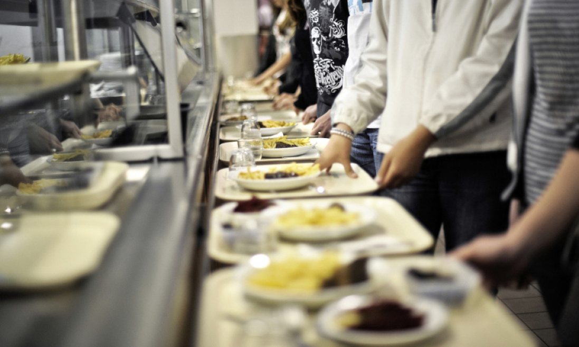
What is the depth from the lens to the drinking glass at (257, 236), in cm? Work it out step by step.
Opposite edges: (234, 239), (277, 239)
Physical size across the view ≈ 8.2 cm
Apparent size = 277 - 234 = 43 px
Focal length ≈ 520 px
Distance = focal length × physical size / apparent size = 520 × 8.2 / 43 = 99.2 cm
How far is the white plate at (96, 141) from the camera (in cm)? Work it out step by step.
Opposite edges: (82, 140), (111, 139)
Physical size across the view ≈ 8.4 cm
Apparent size = √((111 - 82)² + (140 - 139)²) = 29 px
Distance = focal length × physical size / apparent size = 520 × 8.4 / 29 = 150.6 cm
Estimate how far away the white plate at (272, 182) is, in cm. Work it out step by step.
Opposite edges: (234, 180), (318, 176)
Physical size across the view ≈ 23.5 cm
Apparent size = √((318 - 234)² + (180 - 176)²) = 84 px
Distance = focal length × physical size / apparent size = 520 × 23.5 / 84 = 145.5 cm
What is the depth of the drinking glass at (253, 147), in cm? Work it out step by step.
Opposite edges: (238, 148), (263, 148)
Physical size across the view ≈ 9.6 cm
Apparent size = 263 - 238 = 25 px
Distance = focal length × physical size / apparent size = 520 × 9.6 / 25 = 199.7 cm
